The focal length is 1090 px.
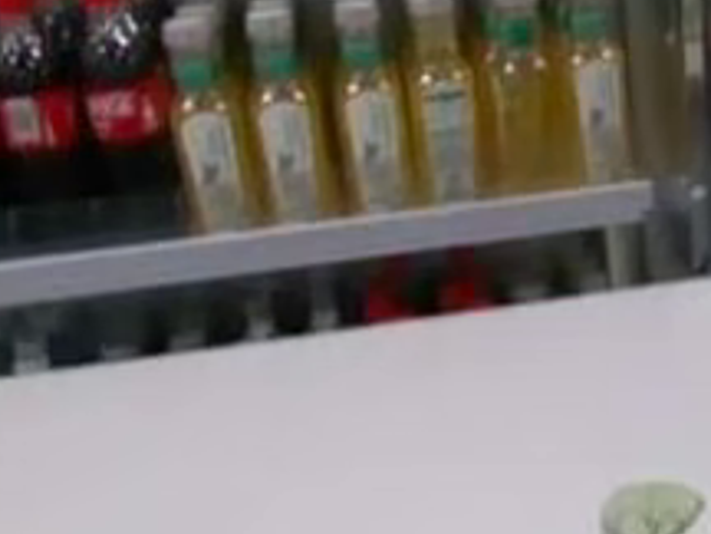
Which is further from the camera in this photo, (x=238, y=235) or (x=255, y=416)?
(x=238, y=235)

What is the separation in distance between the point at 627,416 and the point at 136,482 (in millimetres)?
202

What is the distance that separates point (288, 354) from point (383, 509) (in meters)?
0.165

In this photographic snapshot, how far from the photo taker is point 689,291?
56.6 cm

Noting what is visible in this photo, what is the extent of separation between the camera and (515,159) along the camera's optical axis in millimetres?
1059

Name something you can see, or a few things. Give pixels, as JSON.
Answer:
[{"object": "green tuft", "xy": [653, 519]}]

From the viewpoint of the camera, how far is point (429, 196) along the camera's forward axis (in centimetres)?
106.0

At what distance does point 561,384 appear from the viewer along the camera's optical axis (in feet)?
1.592

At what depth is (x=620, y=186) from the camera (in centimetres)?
103.5

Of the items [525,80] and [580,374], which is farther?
[525,80]

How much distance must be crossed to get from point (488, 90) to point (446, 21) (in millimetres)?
77

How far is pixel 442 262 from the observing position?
1.223 m

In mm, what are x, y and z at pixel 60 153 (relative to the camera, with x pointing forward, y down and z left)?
(1046, -101, 255)

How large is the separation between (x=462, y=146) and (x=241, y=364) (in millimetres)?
532

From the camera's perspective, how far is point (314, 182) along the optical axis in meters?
1.051

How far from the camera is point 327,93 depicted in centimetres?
106.5

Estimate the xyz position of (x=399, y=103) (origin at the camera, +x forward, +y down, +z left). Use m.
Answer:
(1.046, -0.154, -0.046)

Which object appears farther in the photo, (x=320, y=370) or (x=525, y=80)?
(x=525, y=80)
